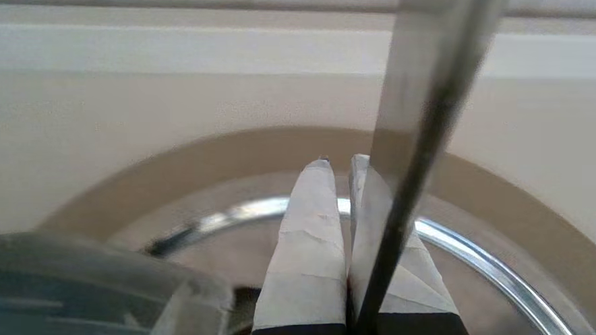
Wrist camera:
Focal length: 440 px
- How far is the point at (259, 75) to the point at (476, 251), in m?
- Roughly 0.148 meters.
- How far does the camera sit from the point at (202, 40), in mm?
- The depth is 241 millimeters.
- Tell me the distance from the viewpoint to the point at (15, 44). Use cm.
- About 24.0 centimeters from the camera.
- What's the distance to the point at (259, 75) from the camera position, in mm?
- About 252 millimeters from the camera.
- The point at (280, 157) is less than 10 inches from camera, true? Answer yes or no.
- yes
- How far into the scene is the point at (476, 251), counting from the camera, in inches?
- The point at (476, 251) sits about 7.7 inches away.
